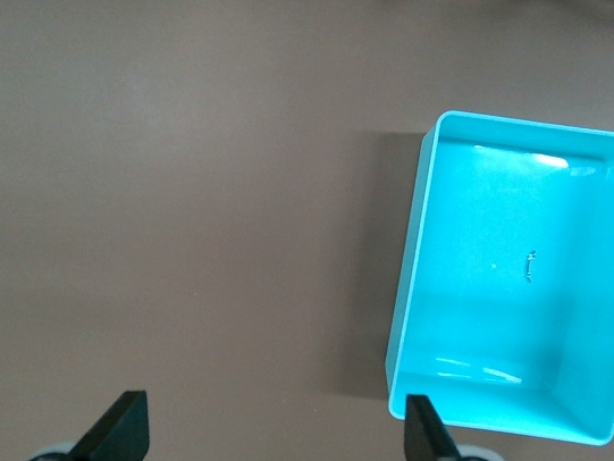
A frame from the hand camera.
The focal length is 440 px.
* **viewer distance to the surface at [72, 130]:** 54.0 cm
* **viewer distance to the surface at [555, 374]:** 55.2 cm
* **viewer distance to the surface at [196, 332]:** 56.3 cm
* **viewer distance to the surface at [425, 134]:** 52.7 cm
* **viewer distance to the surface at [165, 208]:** 54.6 cm
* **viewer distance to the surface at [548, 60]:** 51.4 cm
